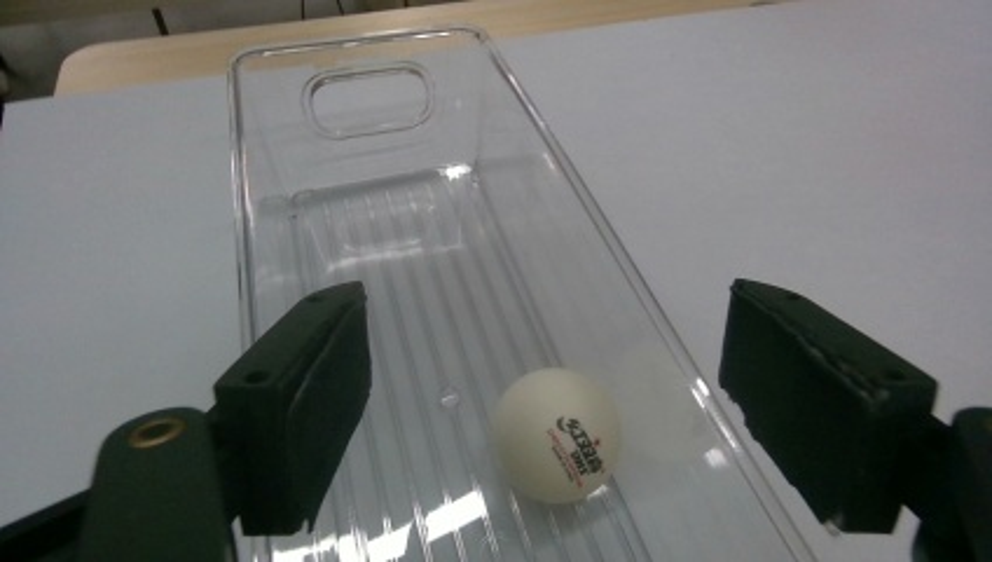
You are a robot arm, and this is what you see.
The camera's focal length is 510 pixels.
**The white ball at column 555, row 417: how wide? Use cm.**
3.7 centimeters

